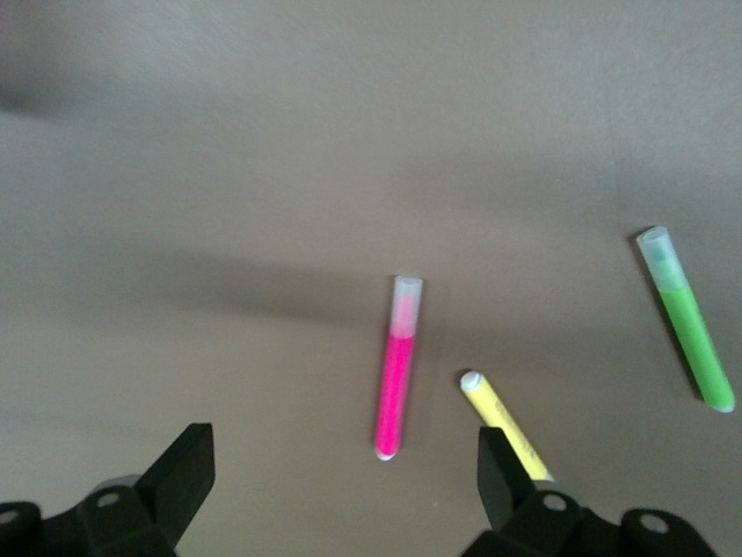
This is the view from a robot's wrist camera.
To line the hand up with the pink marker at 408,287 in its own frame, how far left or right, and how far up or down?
Shift 1.2 inches to the right and 2.0 inches up.
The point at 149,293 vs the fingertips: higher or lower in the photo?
In the photo, the point at 149,293 appears higher than the fingertips.
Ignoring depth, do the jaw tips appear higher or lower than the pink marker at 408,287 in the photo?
In the photo, the jaw tips appear lower than the pink marker at 408,287.
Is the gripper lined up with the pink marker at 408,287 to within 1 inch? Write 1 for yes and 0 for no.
0
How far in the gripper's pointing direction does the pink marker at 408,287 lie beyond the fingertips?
Still 4.1 inches.
